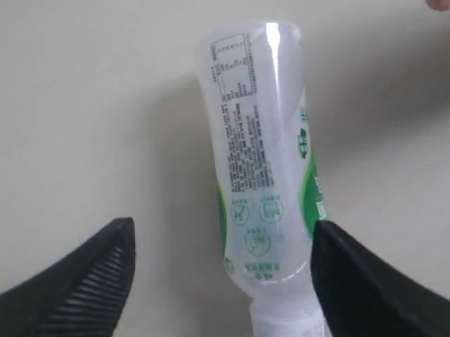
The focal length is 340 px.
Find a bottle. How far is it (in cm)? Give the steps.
Pixel: (249, 61)
Endpoints: (218, 188), (316, 174)
Apparent size = sqrt((316 - 218)^2 + (188 - 174)^2) = 99 px
Real size ≈ 5.5 cm
Depth = focal length * real size / apparent size = 340 * 5.5 / 99 = 18.9 cm
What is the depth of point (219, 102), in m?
0.187
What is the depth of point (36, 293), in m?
0.071
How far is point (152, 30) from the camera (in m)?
0.267
